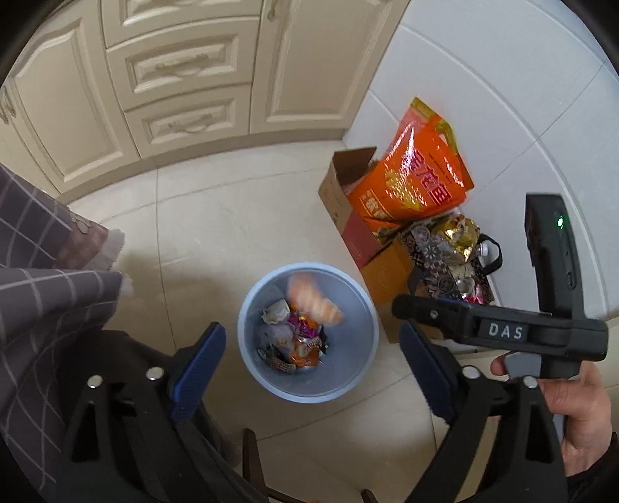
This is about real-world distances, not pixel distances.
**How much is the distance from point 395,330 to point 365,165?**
546 millimeters or so.

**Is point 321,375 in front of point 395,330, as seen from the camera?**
yep

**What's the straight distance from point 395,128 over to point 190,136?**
It comes to 672 millimeters.

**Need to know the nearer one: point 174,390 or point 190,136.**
Point 174,390 is closer.

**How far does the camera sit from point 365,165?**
I'd estimate 764 millimeters.

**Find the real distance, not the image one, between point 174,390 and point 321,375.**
It comes to 482 millimeters.

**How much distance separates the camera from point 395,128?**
It's roughly 653 millimeters from the lens.

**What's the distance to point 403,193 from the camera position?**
Somewhere near 580 millimeters.

